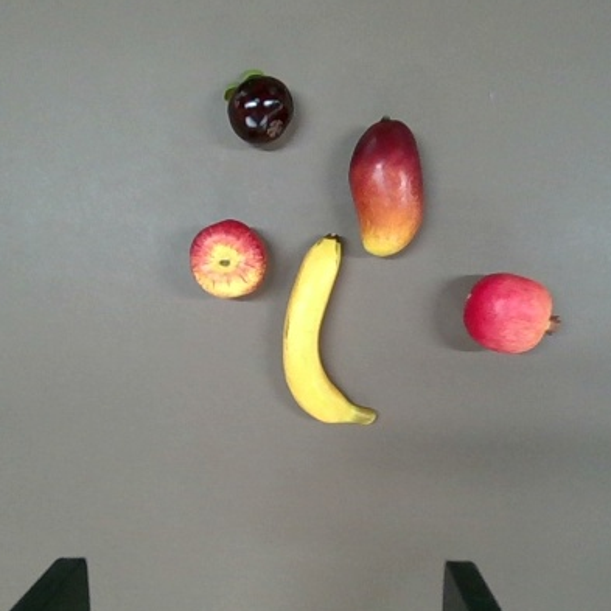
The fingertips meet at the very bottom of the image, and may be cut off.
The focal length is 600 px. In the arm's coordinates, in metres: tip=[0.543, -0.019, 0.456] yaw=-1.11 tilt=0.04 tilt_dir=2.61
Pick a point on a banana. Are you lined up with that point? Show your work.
Banana: pixel (310, 384)
Going straight down, the gripper lands at: (308, 379)
Error right in the image ~ 0.002 m
Error up in the image ~ -0.005 m
Image right, in the arm's axes = (cos(yaw), sin(yaw)) = (cos(-1.11), sin(-1.11)) = (0.445, -0.896)
Image up, in the arm's axes = (-sin(yaw), cos(yaw)) = (0.896, 0.445)
Move = error right * image right + error up * image up = 0.002 * (0.445, -0.896) + (-0.005) * (0.896, 0.445) = (-0.004, -0.004) m
New position = tip + move = (0.543, -0.019) + (-0.004, -0.004) = (0.539, -0.023) m
Length of the move = sqrt((-0.004)**2 + (-0.004)**2) = 0.006 m
Lined up (within 0.02 m)? 0.006 < 0.02, so yes
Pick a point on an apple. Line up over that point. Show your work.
Apple: pixel (227, 255)
Going straight down, the gripper lands at: (308, 379)
Error right in the image ~ -0.071 m
Error up in the image ~ 0.119 m
Image right, in the arm's axes = (cos(yaw), sin(yaw)) = (cos(-1.11), sin(-1.11)) = (0.445, -0.896)
Image up, in the arm's axes = (-sin(yaw), cos(yaw)) = (0.896, 0.445)
Move = error right * image right + error up * image up = -0.071 * (0.445, -0.896) + 0.119 * (0.896, 0.445) = (0.075, 0.117) m
New position = tip + move = (0.543, -0.019) + (0.075, 0.117) = (0.618, 0.098) m
Length of the move = sqrt(0.075**2 + 0.117**2) = 0.139 m
Lined up to begin with (within 0.02 m)? 0.139 >= 0.02, so no
